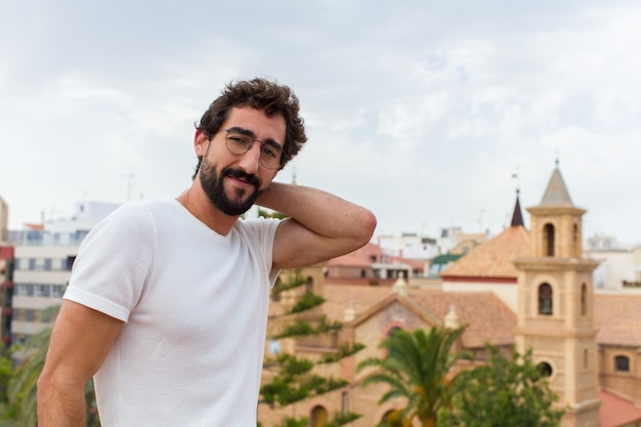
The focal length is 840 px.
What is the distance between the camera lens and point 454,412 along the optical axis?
22.1 meters

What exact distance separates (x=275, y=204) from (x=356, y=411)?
28.2m

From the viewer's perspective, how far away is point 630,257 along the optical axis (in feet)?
201

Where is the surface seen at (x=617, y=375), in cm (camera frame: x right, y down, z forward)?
(1207, 657, 3403)

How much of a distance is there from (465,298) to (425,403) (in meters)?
11.6

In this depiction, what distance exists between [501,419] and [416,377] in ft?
7.62

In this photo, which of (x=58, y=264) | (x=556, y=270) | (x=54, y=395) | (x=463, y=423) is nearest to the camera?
(x=54, y=395)

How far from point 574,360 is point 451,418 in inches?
413

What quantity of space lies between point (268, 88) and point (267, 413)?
3010cm

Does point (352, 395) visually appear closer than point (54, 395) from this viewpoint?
No

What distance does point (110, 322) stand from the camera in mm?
2053

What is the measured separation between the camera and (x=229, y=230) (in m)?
2.40

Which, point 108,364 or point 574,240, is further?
point 574,240

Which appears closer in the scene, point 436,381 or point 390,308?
point 436,381

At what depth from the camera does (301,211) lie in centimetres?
264

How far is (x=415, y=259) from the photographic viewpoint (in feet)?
245

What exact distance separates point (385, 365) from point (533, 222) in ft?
35.5

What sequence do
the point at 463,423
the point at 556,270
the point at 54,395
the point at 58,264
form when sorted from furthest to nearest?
the point at 58,264 → the point at 556,270 → the point at 463,423 → the point at 54,395

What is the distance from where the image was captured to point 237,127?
2.33 m

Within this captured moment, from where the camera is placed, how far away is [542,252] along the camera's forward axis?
97.7 ft

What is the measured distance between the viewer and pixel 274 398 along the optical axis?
71.5ft

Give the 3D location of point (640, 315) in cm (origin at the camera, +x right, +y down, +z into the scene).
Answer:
(1326, 424, 3475)

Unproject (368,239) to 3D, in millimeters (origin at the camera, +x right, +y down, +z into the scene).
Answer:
(155, 83, 2721)
